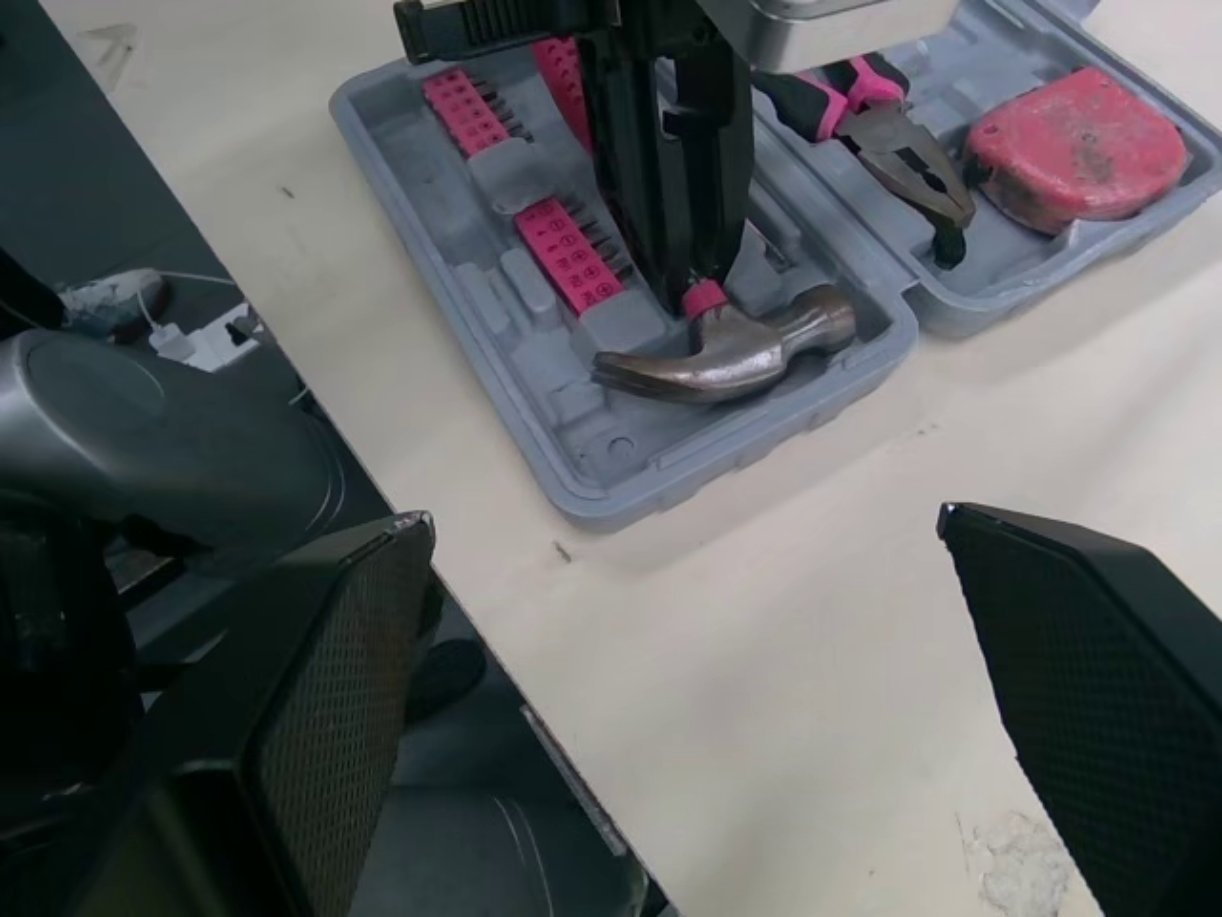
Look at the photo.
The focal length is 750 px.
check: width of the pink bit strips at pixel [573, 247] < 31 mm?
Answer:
yes
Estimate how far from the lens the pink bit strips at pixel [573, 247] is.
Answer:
Close to 9.6 in.
